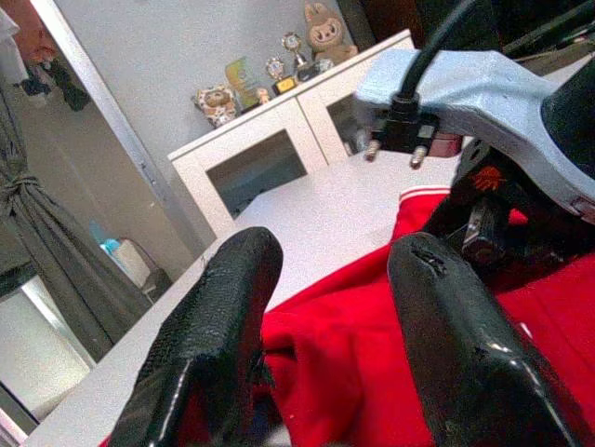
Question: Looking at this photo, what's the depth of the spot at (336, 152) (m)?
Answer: roughly 1.046 m

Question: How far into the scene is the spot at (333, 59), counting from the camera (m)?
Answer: roughly 1.264 m

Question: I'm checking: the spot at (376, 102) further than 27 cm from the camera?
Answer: no

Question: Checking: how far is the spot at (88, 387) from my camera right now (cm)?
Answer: roughly 37.1 cm

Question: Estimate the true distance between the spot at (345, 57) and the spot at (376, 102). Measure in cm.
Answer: roughly 125.2 cm

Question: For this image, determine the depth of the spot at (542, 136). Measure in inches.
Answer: roughly 4.8 in

